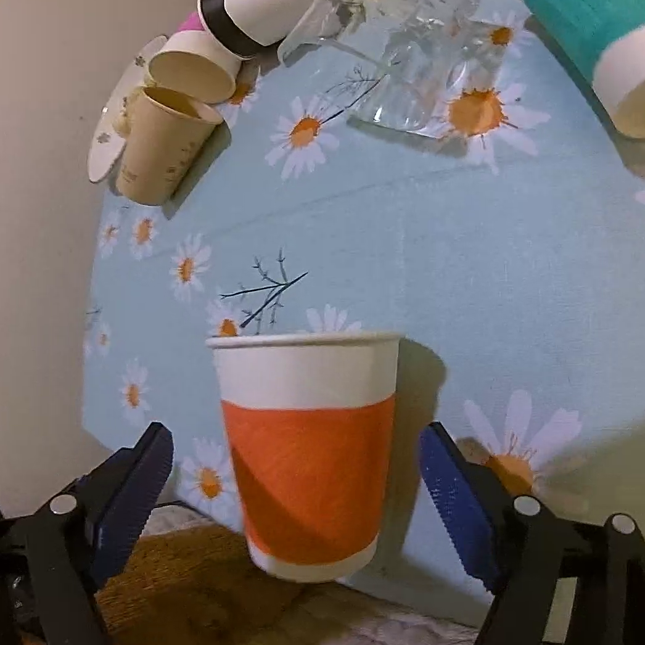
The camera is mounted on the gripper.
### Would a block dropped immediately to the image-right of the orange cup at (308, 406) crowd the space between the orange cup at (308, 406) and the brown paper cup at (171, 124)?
no

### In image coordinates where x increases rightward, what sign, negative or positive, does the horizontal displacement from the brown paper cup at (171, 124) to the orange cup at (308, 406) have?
positive

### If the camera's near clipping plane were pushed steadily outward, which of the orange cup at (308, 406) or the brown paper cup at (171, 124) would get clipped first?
the orange cup

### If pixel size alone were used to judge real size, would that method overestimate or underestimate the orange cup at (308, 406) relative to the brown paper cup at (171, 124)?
overestimate

